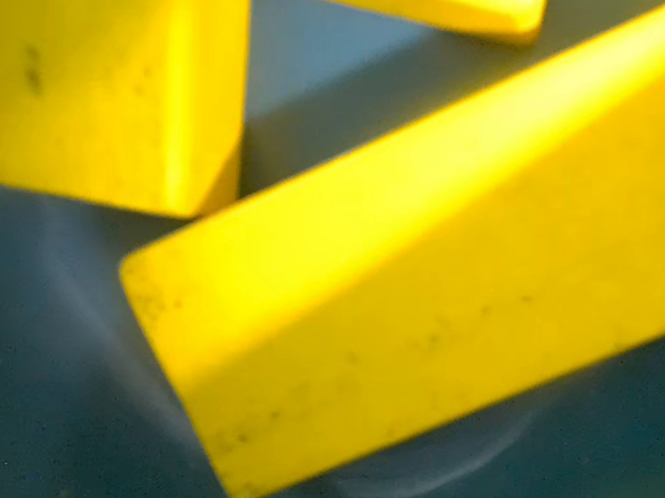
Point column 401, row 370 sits 2.7 in from the camera.
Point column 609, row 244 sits 2.3 in from the camera.
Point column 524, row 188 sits 2.4 in from the camera.
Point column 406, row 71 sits 3.0 in from the camera.
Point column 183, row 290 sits 3.0 in from the camera.
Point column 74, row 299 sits 3.8 in from the camera.
